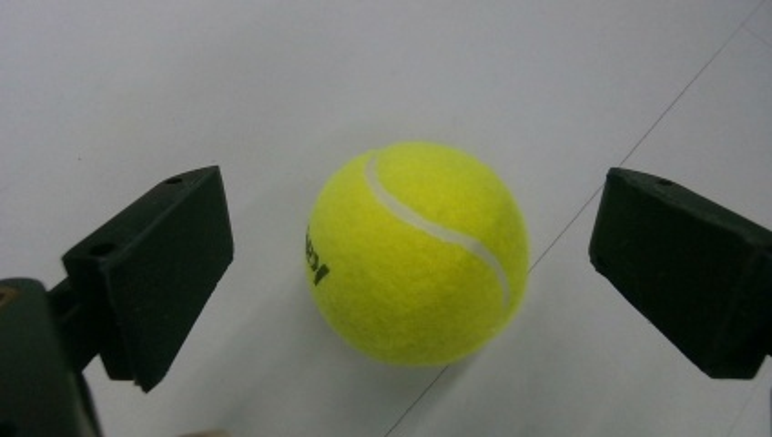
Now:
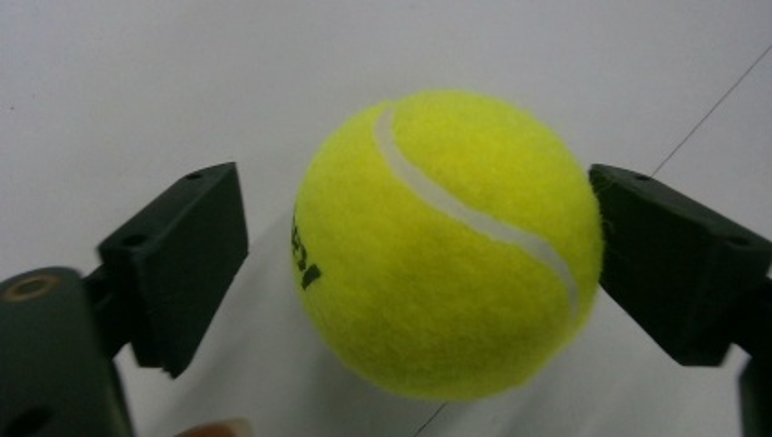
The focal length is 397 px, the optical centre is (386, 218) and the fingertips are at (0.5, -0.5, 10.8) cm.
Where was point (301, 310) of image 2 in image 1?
[313, 302]
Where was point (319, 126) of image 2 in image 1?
[321, 167]
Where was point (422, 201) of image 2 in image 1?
[396, 217]
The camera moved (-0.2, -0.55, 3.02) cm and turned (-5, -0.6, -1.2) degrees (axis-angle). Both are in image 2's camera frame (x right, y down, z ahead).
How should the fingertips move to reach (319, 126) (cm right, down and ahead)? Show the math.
Match in image 1: (321, 167)
Lens distortion: small
With the camera's turn undone = (321, 167) rotated by (5, 0.6, 1.2) degrees = (326, 130)
Shift in x = 326 - 319 = 7 px, too small to triangulate
Depth by eye ≈ 12.5 cm
Right of the camera = (x - centre x) * depth / focal length = (319 - 386) * 12.5 / 397 = -2.1 cm
Down from the camera = (y - centre y) * depth / focal length = (126 - 218) * 12.5 / 397 = -2.9 cm
From the fingertips = (right, down, depth) - fingertips = (-2.1, -2.9, 12.5) - (0.5, -0.5, 10.8) = (-2.6, -2.4, 1.7) cm
Would closing now pinch that exact spot? no
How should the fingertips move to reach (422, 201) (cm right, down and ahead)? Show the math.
Match in image 1: (396, 217)
Lens distortion: small
With the camera's turn undone = (396, 217) rotated by (5, 0.6, 1.2) degrees = (401, 183)
Shift in x = 401 - 422 = -21 px
Pixels from centre = 401 - 386 = 15 px
Depth = (focal length * move right - pixels from centre * move ahead) / shift = (397 * (-0.2) - 15 * 3.02) / (-21) = (-79.4 - 45.3) / (-21) = -124.7 / (-21) = 5.9 cm
Right of the camera = (x - centre x) * depth / focal length = (422 - 386) * 5.9 / 397 = 0.5 cm
Down from the camera = (y - centre y) * depth / focal length = (201 - 218) * 5.9 / 397 = -0.3 cm
From the fingertips = (right, down, depth) - fingertips = (0.5, -0.3, 5.9) - (0.5, -0.5, 10.8) = (0.0, 0.2, -4.9) cm
Would closing now pinch that exact spot? maybe
